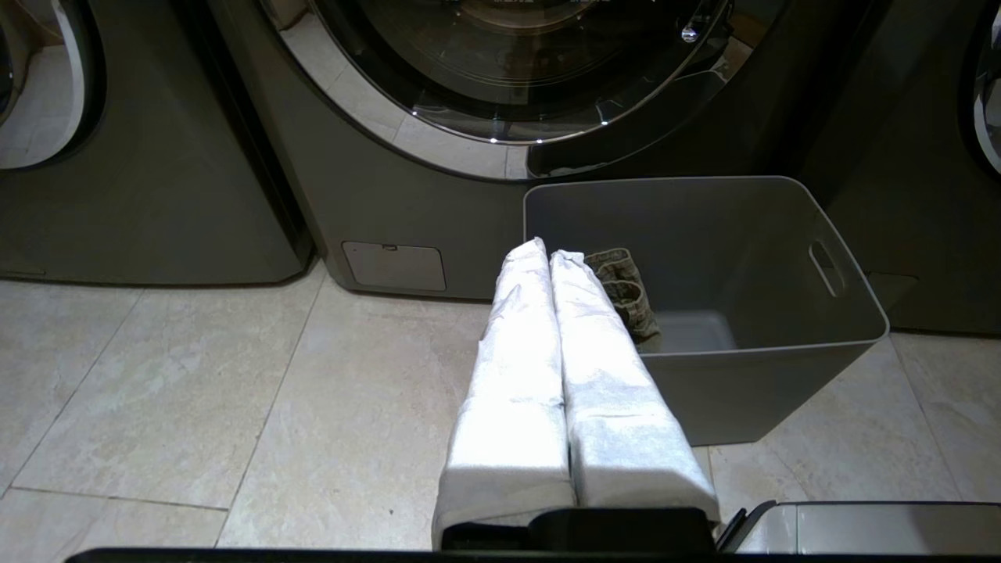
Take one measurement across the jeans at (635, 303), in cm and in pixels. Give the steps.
Physical size: about 13.8 cm
Edges: (604, 251), (655, 335)
Apparent size = sqrt((655 - 604)^2 + (335 - 251)^2) = 98 px
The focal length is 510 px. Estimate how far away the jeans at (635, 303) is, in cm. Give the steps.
Depth = focal length * physical size / apparent size = 510 * 13.8 / 98 = 71.8 cm
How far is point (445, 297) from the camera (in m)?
0.869
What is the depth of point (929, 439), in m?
0.725
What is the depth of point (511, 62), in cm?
56.2
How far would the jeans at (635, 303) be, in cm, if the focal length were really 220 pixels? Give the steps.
Depth = focal length * physical size / apparent size = 220 * 13.8 / 98 = 31.0 cm
